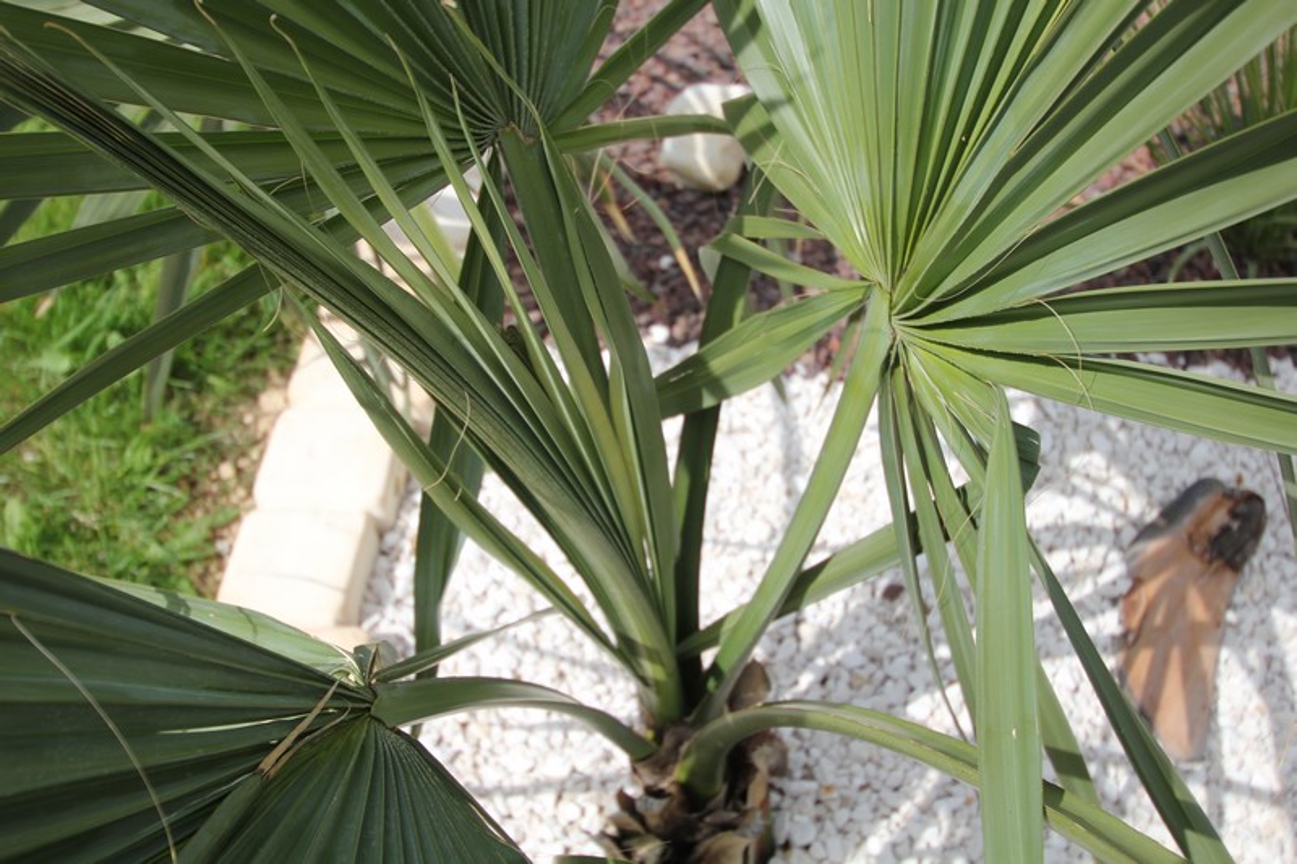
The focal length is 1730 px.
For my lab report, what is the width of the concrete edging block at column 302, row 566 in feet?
Approx. 0.4 feet
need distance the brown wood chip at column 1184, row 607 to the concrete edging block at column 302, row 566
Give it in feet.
Approx. 2.3 feet
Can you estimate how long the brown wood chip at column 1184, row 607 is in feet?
Approx. 0.7 feet
